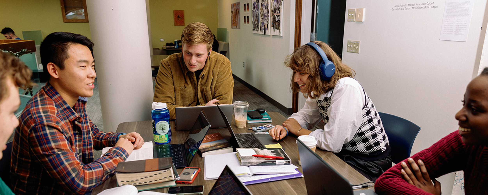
the hardcover book at column 145, row 171 estimated length (metres) = 0.22
larger object (the silver laptop at column 247, row 136 vs the blue plastic water bottle) = silver laptop
object width the blue plastic water bottle (metres) = 0.08
